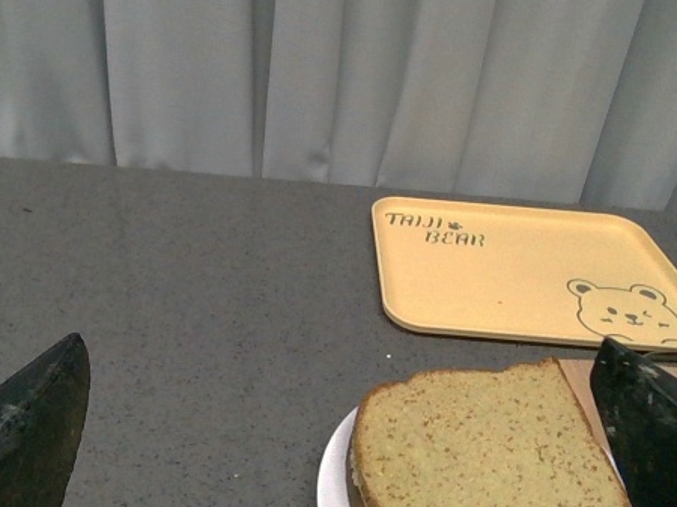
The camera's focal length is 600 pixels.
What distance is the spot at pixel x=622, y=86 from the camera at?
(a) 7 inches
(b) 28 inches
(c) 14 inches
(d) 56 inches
(b) 28 inches
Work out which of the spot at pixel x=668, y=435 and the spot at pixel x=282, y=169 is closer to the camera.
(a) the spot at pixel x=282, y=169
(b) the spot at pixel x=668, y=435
(b) the spot at pixel x=668, y=435
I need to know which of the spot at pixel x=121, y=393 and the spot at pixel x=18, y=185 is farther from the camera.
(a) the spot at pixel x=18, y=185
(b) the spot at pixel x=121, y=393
(a) the spot at pixel x=18, y=185
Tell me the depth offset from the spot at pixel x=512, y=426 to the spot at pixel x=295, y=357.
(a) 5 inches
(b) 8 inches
(a) 5 inches
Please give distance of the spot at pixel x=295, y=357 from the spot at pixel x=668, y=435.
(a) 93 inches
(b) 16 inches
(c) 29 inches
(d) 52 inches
(b) 16 inches
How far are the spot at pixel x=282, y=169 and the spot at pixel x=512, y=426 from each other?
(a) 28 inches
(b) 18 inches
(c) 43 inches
(b) 18 inches
